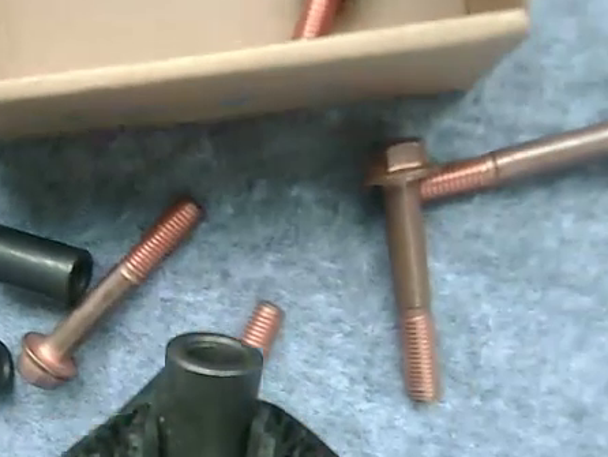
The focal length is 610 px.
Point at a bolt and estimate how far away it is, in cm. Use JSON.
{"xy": [316, 3], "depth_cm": 16.1}
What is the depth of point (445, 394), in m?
0.18
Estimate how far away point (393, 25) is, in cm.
17.0
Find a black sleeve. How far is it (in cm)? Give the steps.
Pixel: (199, 420)
Opposite edges: (143, 423), (247, 441)
Span in pixels = sqrt((247 - 143)^2 + (441 - 423)^2) = 106 px
Actual span ≈ 2.0 cm
Depth = focal length * actual span / span in pixels = 610 * 2.0 / 106 = 11.5 cm
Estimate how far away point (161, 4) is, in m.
0.18
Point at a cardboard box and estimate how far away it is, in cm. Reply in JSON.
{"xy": [191, 78], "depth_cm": 13.3}
